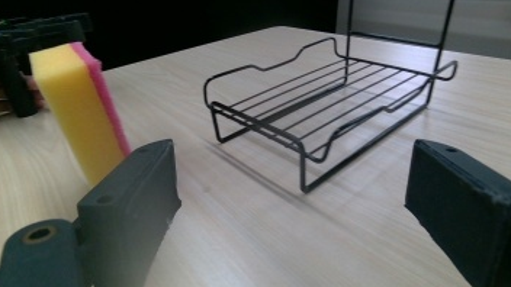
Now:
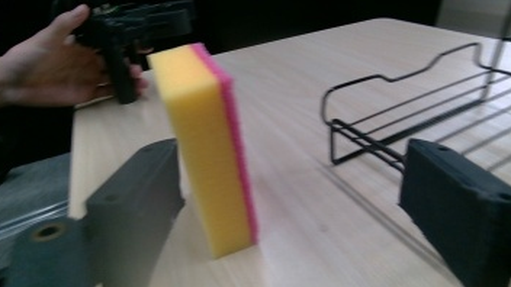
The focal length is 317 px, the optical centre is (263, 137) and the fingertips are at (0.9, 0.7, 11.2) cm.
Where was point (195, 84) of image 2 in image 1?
[65, 68]
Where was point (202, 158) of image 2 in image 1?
[81, 131]
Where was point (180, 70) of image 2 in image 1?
[55, 60]
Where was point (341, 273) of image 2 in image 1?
[216, 216]
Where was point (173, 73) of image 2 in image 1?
[48, 63]
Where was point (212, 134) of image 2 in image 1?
[87, 108]
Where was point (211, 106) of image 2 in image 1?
[81, 85]
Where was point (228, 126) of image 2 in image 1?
[101, 102]
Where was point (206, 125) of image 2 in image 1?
[80, 101]
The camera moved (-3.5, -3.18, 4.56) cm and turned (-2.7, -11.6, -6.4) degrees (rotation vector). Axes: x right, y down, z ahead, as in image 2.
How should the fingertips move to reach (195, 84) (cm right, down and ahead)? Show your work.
Match in image 1: (65, 68)
Lens distortion: small
With the camera's turn undone = (65, 68) rotated by (2.7, 11.6, 6.4) degrees = (152, 43)
Shift in x = 152 - 195 = -43 px
Pixels from centre = 152 - 263 = -111 px
Depth = (focal length × move right - pixels from centre × move ahead) / shift = (317 × (-3.5) - (-111) × 4.56) / (-43) = (-1109.5 - (-506.16)) / (-43) = -603.34 / (-43) = 14.0 cm
Right of the camera = (x - centre x) × depth / focal length = (195 - 263) × 14.0 / 317 = -3.0 cm
Down from the camera = (y - centre y) × depth / focal length = (84 - 137) × 14.0 / 317 = -2.3 cm
Offset = (right, down, depth) - fingertips = (-3.0, -2.3, 14.0) - (0.9, 0.7, 11.2) = (-3.9, -3.0, 2.8) cm
Is that point where the fingertips would close? no
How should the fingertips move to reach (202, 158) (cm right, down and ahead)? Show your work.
Match in image 1: (81, 131)
Lens distortion: small
With the camera's turn undone = (81, 131) rotated by (2.7, 11.6, 6.4) degrees = (160, 102)
Shift in y = 102 - 158 = -56 px
Pixels from centre = 102 - 137 = -35 px
Depth = (focal length × move down - pixels from centre × move ahead) / shift = (317 × (-3.18) - (-35) × 4.56) / (-56) = (-1008.06 - (-159.6)) / (-56) = -848.46 / (-56) = 15.2 cm
Right of the camera = (x - centre x) × depth / focal length = (202 - 263) × 15.2 / 317 = -2.9 cm
Down from the camera = (y - centre y) × depth / focal length = (158 - 137) × 15.2 / 317 = 1.0 cm
Offset = (right, down, depth) - fingertips = (-2.9, 1.0, 15.2) - (0.9, 0.7, 11.2) = (-3.8, 0.3, 4.0) cm
Is that point where the fingertips would close? no
